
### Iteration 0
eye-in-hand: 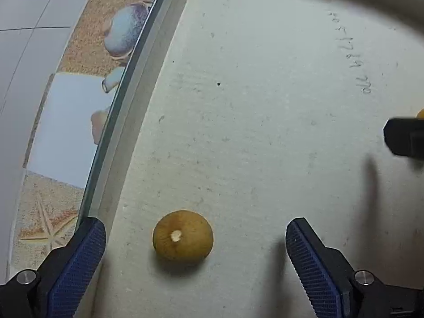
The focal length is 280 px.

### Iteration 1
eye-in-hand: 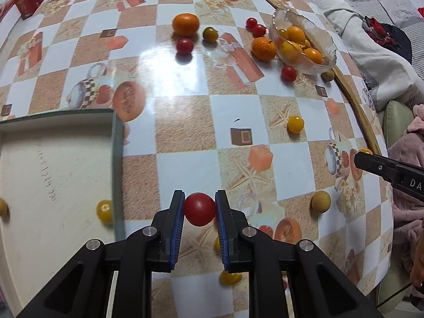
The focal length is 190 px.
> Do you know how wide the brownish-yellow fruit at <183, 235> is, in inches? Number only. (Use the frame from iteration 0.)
1.1
